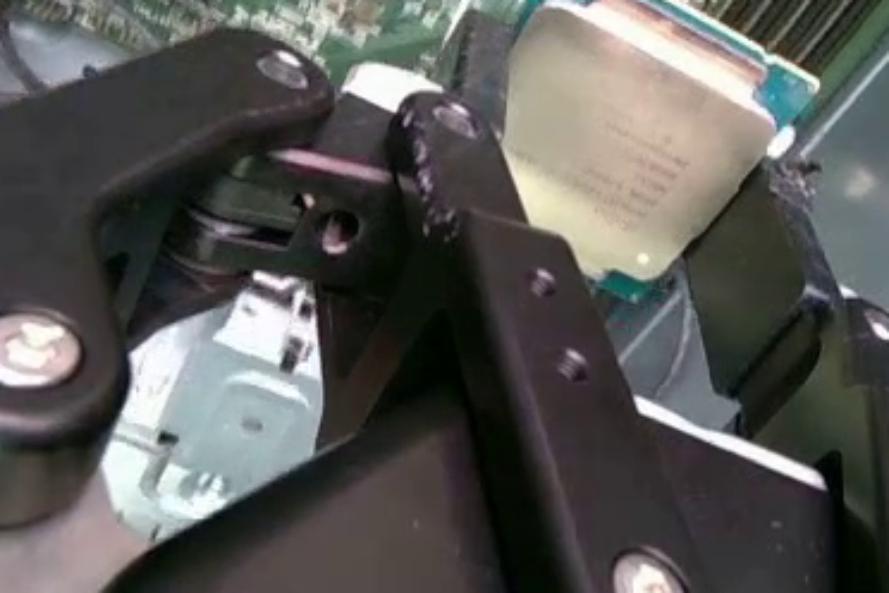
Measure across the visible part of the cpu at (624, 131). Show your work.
Real size ≈ 4.2 cm
Opposite edges: (506, 64), (735, 194)
Size in the image = √((735 - 506)² + (194 - 64)²) = 263 px
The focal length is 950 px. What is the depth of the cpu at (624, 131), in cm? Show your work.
Depth = focal length × real size / size in the image = 950 × 4.2 / 263 = 15.2 cm
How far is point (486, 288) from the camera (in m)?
0.083
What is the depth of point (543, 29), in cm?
13.5
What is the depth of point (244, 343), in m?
0.257
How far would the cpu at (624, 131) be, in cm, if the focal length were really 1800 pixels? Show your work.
Depth = focal length × real size / size in the image = 1800 × 4.2 / 263 = 28.7 cm
